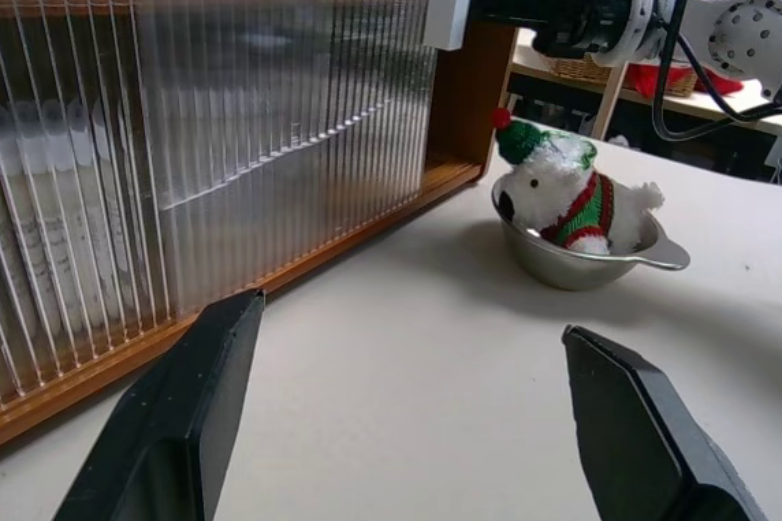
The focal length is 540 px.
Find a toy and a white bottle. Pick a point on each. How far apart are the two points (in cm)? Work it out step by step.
Toy: at (555, 194), depth ≈ 35.6 cm
White bottle: at (33, 142), depth ≈ 17.8 cm
Offset in the image plane ≈ 23.1 cm
Depth offset = 35.6 - 17.8 = 17.8 cm
Total distance = √(offset in the image plane² + depth offset²) = √(23.1² + 17.8²) = 29.2 cm
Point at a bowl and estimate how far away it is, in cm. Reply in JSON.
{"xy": [558, 268], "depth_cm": 35.1}
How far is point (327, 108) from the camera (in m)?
0.288
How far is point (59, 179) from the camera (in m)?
0.191
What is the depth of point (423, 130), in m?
0.381
